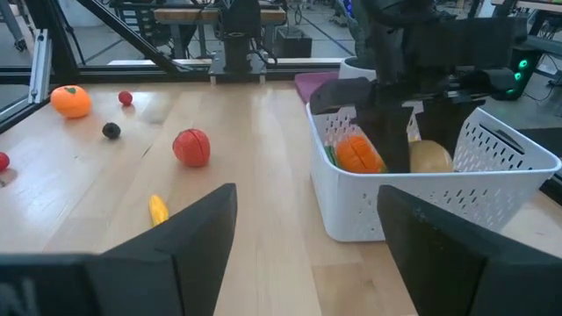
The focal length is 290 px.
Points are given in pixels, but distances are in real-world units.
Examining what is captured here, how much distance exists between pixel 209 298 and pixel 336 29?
5082 millimetres

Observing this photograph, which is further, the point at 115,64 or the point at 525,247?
the point at 115,64

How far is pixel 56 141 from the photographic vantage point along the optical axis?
416 mm

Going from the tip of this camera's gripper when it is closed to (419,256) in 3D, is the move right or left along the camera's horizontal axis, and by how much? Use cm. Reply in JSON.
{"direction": "right", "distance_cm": 3.0}

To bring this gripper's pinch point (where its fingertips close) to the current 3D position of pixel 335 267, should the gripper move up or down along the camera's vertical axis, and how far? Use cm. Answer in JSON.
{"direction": "down", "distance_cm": 7.9}

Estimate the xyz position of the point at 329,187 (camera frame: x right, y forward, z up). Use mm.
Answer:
(42, 243, -27)

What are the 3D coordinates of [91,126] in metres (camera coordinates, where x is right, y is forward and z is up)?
(-0.305, 0.457, 0.047)

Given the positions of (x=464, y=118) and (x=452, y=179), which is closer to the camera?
(x=452, y=179)

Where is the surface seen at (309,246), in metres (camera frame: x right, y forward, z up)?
(0.028, 0.267, -0.085)

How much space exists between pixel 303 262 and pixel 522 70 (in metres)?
3.551

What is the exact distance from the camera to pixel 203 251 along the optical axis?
0.246 feet

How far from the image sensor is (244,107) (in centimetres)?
53.1

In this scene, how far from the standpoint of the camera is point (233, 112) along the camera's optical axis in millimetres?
512

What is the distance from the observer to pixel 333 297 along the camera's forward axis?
224 millimetres

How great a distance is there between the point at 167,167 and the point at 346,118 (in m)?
0.237

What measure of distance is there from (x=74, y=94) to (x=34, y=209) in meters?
0.240

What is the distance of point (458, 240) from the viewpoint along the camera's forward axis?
0.218 ft

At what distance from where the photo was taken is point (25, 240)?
0.863ft

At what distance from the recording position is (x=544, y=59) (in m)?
2.827

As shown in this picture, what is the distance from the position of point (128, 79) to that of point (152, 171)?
377 millimetres

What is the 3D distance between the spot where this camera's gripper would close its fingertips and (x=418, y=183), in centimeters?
14.8

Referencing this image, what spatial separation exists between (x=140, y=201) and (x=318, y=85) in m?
0.424

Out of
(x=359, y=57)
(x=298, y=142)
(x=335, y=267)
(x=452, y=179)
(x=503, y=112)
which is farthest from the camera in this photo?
(x=503, y=112)

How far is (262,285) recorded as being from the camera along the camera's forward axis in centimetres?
23.1

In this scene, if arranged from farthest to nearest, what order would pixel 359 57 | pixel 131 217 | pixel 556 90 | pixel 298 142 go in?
pixel 556 90 > pixel 359 57 > pixel 298 142 > pixel 131 217

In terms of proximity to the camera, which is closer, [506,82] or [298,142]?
[506,82]

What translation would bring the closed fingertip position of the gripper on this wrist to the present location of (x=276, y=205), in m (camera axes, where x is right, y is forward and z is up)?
(-0.015, 0.203, -0.036)
